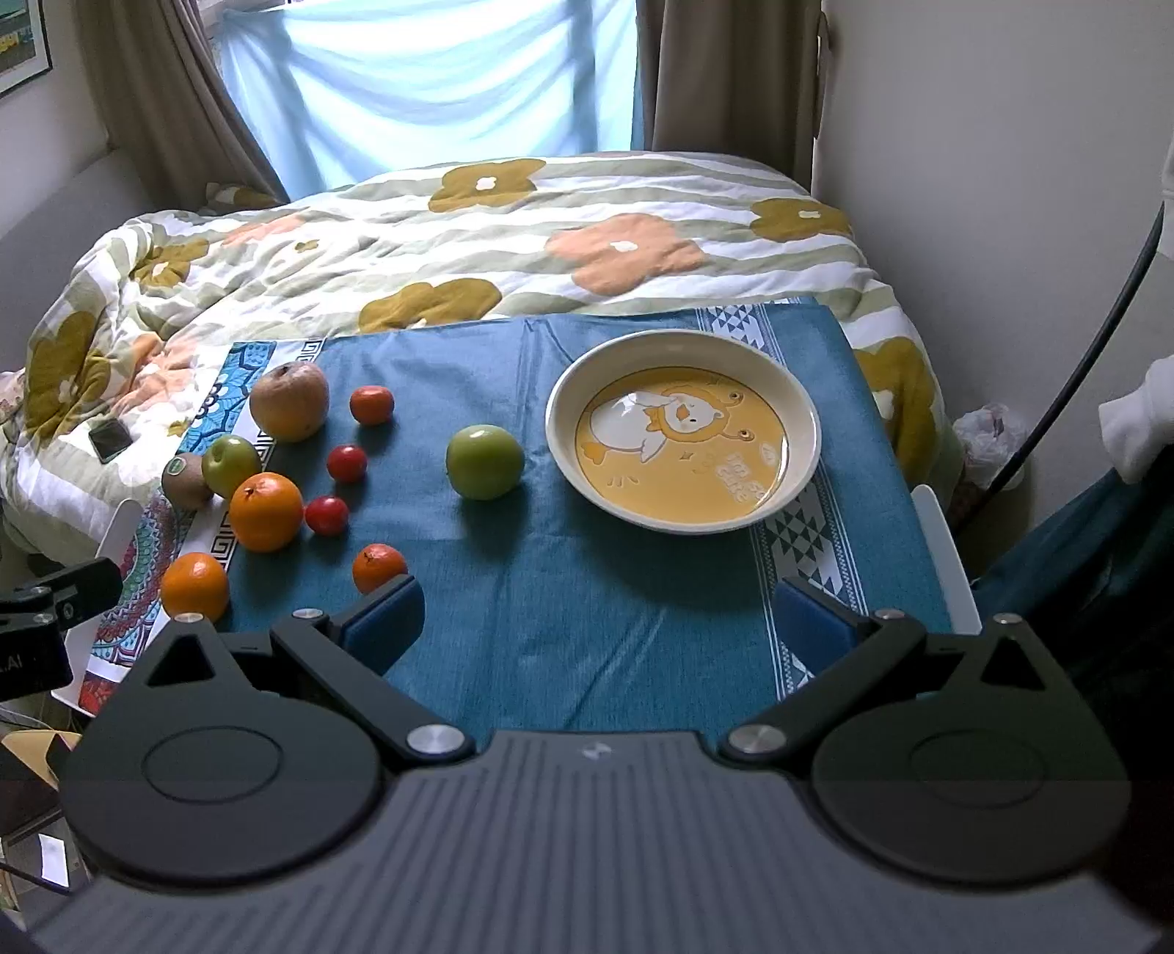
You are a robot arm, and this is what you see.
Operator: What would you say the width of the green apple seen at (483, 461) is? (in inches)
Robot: 2.1 in
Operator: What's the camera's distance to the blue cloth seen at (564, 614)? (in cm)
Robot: 32.5 cm
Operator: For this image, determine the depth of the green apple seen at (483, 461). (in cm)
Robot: 35.7 cm
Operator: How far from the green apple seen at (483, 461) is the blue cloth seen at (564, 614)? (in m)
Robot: 0.113 m
